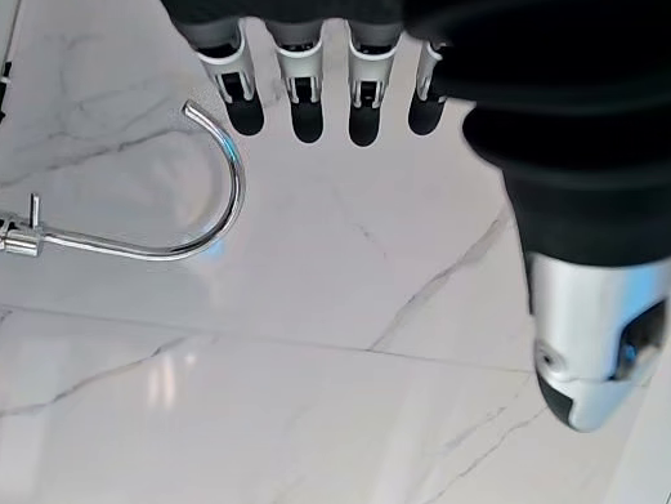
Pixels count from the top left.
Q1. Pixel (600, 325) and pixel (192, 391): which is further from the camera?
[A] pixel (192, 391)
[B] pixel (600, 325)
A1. [A]

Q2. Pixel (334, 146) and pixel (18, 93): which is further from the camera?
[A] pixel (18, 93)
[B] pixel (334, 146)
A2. [B]

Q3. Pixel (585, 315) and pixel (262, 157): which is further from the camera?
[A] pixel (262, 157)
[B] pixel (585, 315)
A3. [A]

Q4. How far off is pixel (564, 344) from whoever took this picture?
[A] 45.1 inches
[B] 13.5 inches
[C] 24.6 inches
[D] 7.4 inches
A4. [D]

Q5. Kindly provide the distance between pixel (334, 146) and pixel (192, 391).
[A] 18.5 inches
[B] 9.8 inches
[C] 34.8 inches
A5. [A]

